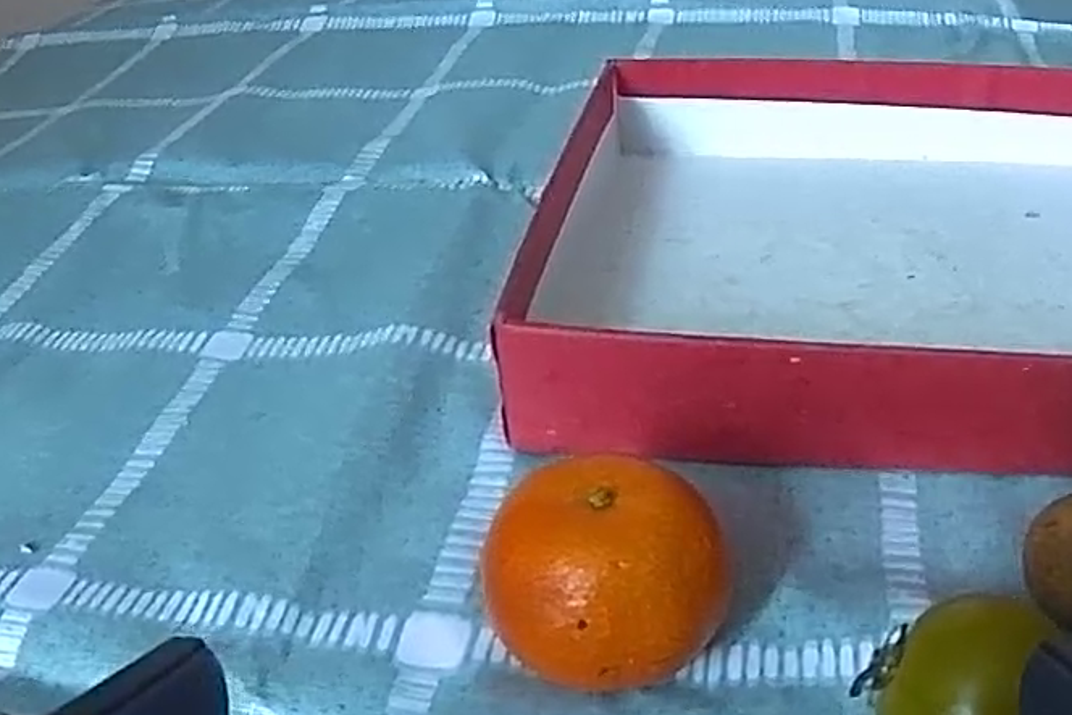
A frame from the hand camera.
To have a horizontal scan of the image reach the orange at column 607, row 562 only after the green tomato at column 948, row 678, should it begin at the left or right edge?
Right.
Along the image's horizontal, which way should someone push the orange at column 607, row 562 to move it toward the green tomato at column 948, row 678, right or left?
Right.
